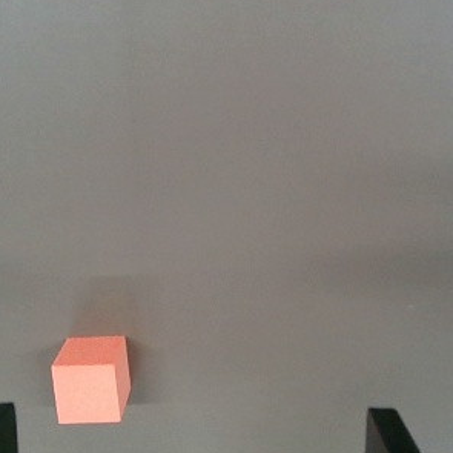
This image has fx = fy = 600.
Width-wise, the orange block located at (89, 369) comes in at 75 millimetres.
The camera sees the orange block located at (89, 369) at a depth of 558 millimetres.
